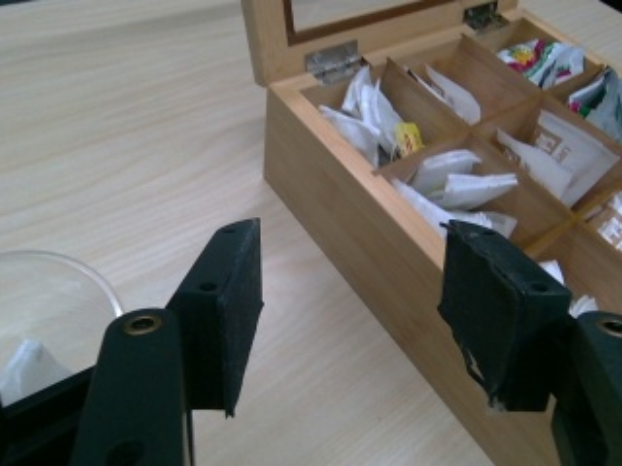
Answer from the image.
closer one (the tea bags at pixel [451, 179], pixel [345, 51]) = tea bags at pixel [451, 179]
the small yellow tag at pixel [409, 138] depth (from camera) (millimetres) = 236
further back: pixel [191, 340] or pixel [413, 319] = pixel [413, 319]
